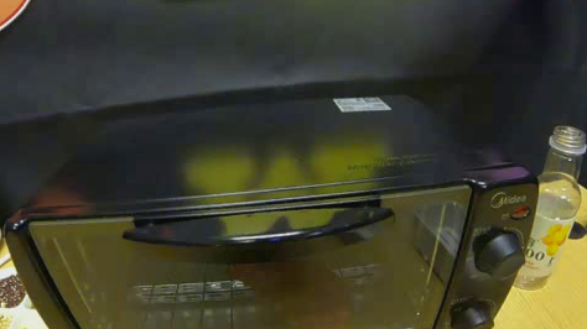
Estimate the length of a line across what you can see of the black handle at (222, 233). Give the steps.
True size ≈ 12.7 cm
Opposite edges: (128, 239), (385, 223)
Size in the image = √((385 − 128)² + (239 − 223)²) = 257 px
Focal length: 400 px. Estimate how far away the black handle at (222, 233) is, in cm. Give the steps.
Depth = focal length × true size / size in the image = 400 × 12.7 / 257 = 19.8 cm
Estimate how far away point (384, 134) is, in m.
0.26
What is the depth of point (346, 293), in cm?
22.9
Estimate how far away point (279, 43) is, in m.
0.48
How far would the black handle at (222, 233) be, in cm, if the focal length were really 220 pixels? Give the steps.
Depth = focal length × true size / size in the image = 220 × 12.7 / 257 = 10.9 cm
